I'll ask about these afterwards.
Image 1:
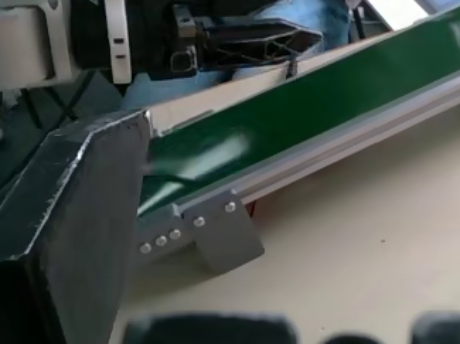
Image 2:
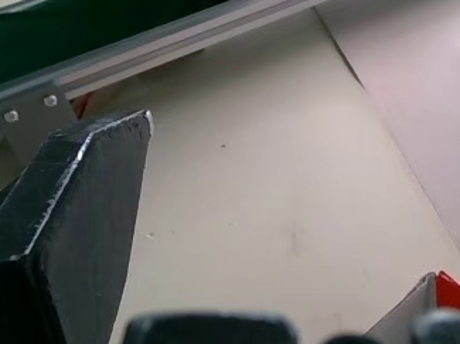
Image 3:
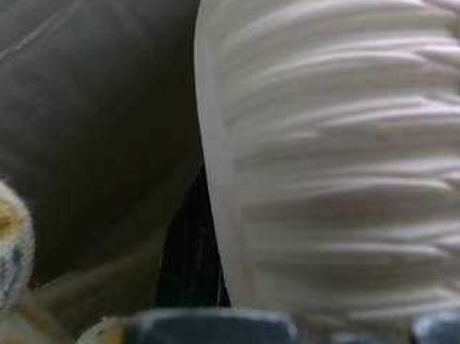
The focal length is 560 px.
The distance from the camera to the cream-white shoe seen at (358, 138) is 5.7 cm.
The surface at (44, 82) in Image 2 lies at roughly 31.9 cm from the camera.
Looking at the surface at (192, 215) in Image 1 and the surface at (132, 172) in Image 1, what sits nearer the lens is the surface at (132, 172) in Image 1.
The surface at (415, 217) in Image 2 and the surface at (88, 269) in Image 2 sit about 26.1 cm from each other.
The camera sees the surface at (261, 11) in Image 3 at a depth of 6.6 cm.
